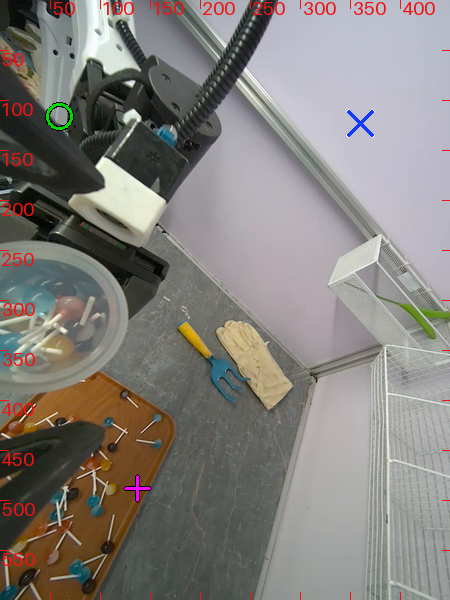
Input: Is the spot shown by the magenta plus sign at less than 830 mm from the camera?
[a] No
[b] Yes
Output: b
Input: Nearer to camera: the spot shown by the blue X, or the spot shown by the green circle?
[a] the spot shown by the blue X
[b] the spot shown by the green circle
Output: b
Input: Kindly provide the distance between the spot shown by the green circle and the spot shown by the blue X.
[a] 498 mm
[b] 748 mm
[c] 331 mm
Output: a
